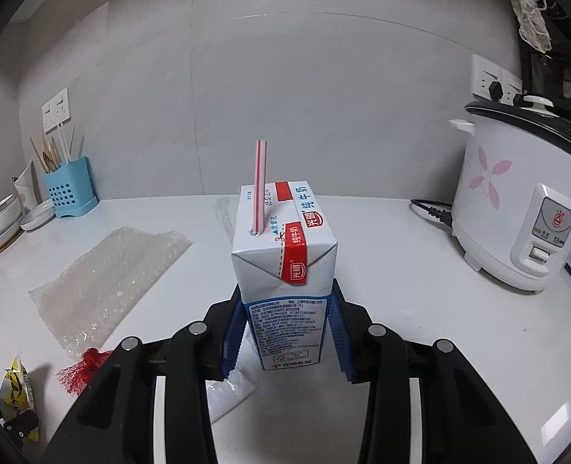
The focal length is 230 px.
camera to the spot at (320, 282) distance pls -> 9.8 centimeters
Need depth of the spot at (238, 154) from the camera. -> 39.2 centimeters
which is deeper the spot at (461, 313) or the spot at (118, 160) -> The spot at (118, 160)
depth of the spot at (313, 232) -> 9.2 centimeters
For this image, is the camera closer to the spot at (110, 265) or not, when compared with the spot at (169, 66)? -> Yes
